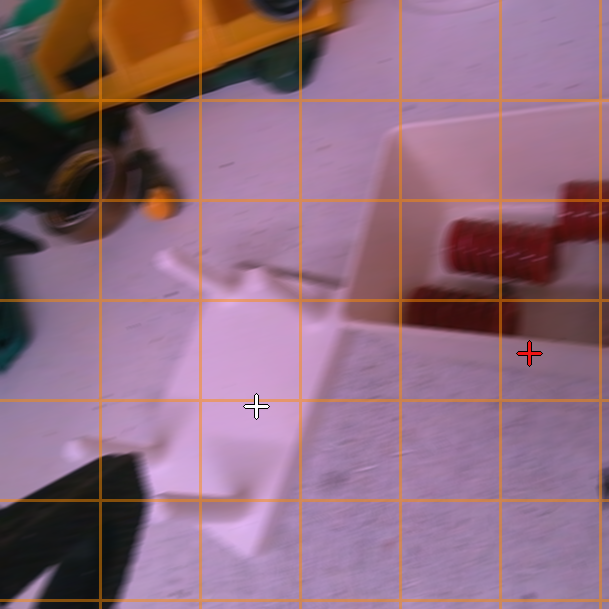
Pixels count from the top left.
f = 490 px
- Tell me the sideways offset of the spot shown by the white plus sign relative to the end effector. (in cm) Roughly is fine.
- Left 7 centimetres.
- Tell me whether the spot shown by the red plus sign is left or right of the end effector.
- Right.
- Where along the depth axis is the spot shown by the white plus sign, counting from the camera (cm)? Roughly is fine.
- 30 centimetres.
